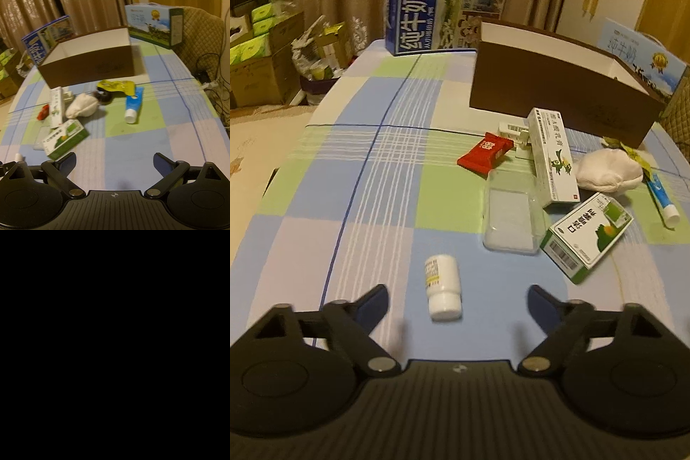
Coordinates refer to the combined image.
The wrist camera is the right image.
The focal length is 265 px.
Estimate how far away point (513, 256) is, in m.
0.249
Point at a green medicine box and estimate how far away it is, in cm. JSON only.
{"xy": [586, 237], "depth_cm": 23.5}
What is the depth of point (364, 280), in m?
0.217
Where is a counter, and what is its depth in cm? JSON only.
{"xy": [381, 198], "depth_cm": 27.3}
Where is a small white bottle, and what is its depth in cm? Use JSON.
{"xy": [442, 287], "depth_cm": 19.1}
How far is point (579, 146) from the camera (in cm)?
38.7
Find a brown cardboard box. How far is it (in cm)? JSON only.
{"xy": [561, 96], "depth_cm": 36.2}
